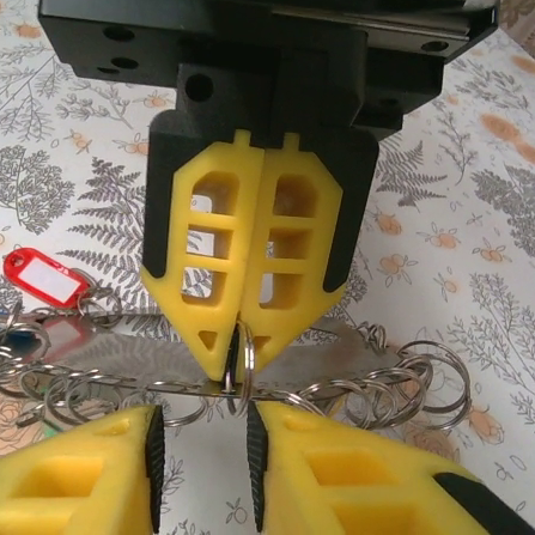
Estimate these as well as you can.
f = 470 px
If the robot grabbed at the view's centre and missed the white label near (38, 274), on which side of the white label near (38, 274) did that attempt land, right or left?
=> right
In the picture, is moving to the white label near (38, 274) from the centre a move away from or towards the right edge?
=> away from
